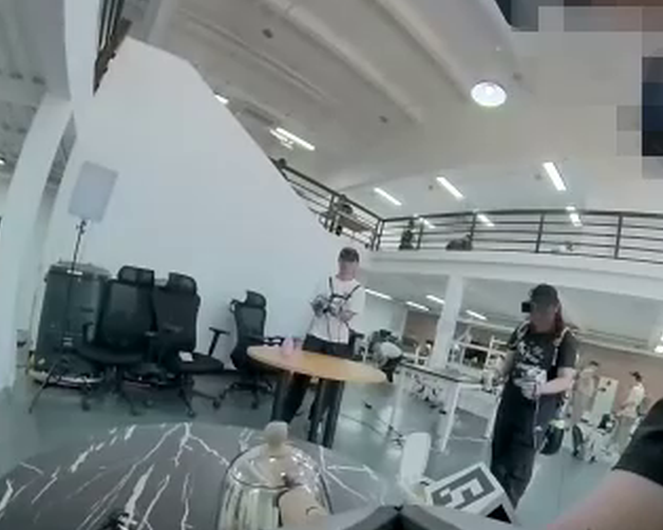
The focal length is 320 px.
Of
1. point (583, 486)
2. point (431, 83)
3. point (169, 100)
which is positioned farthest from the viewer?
point (431, 83)

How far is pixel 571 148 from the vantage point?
442.2 cm

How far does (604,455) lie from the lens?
2.860m

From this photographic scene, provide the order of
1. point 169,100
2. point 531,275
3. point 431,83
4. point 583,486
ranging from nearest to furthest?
point 583,486, point 169,100, point 531,275, point 431,83

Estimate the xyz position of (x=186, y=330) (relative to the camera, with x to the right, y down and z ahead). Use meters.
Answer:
(-1.277, 0.521, 2.723)

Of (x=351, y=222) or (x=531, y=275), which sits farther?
(x=351, y=222)

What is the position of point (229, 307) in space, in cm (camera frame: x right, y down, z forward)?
(-120.3, 46.0, 374.4)

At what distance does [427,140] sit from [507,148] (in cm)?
163.4

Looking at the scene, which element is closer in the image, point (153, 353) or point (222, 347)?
point (153, 353)

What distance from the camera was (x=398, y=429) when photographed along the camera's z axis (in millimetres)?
3072

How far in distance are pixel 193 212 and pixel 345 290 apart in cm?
198.0

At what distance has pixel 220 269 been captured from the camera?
12.194ft

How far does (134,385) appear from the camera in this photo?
2.609 m

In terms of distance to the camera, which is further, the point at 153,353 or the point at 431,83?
the point at 431,83

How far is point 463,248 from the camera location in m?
5.492

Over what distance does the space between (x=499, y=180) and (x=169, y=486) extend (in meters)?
6.711

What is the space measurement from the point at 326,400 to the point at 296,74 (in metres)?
6.306

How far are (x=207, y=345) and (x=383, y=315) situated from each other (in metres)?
3.824

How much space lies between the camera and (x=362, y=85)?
19.908 feet

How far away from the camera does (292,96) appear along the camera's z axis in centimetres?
675.4

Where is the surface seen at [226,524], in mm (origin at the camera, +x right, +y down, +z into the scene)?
(-116, 244, 245)

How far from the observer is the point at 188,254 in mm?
3490

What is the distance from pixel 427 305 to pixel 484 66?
4418 millimetres
